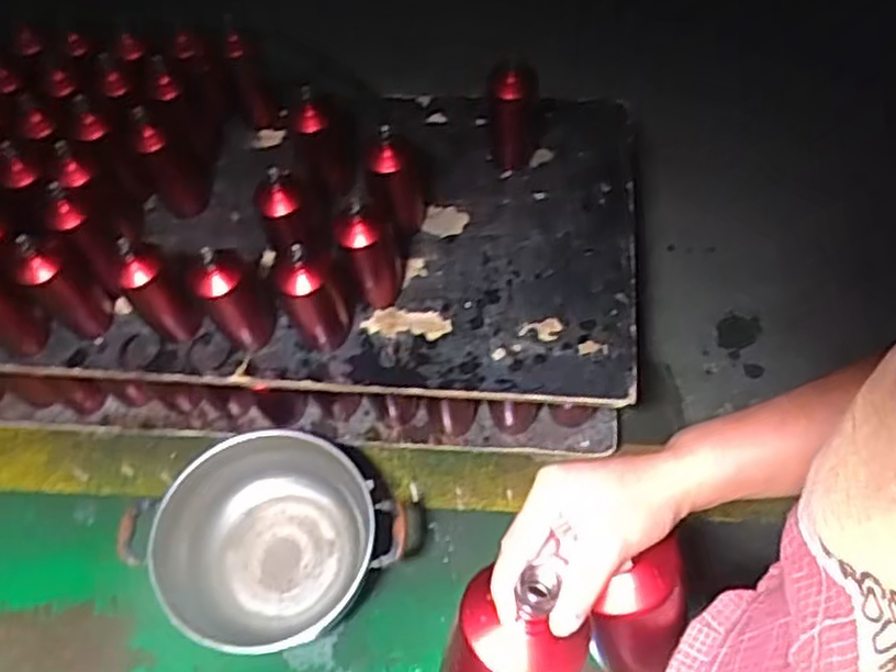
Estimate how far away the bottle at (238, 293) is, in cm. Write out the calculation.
Endpoints: (202, 248), (266, 345)
Physical span ≈ 17.5 cm
Span in the image = √((266 − 202)² + (345 − 248)²) = 116 px
Focal length ≈ 790 px
Distance from the camera = focal length × physical span ÷ span in the image = 790 × 17.5 ÷ 116 = 119.2 cm
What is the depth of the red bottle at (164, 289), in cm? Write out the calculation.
Endpoints: (120, 238), (188, 340)
Physical span ≈ 18.4 cm
Span in the image = √((188 − 120)² + (340 − 238)²) = 123 px
Distance from the camera = focal length × physical span ÷ span in the image = 790 × 18.4 ÷ 123 = 118.2 cm
